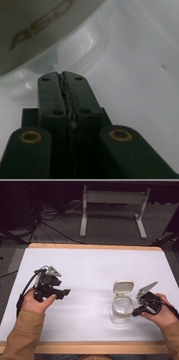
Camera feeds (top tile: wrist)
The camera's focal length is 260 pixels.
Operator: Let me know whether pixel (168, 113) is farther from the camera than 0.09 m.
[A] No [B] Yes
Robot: [B] Yes
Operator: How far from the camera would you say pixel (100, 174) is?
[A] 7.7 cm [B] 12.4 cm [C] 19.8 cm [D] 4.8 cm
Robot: [A] 7.7 cm
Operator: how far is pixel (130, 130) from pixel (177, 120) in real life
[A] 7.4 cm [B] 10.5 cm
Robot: [A] 7.4 cm
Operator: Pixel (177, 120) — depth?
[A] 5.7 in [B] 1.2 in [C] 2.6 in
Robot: [A] 5.7 in
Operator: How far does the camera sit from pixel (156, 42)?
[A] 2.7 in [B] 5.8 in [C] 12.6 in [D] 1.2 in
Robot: [B] 5.8 in
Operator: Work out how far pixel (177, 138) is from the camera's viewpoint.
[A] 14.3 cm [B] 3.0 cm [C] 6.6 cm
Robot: [A] 14.3 cm
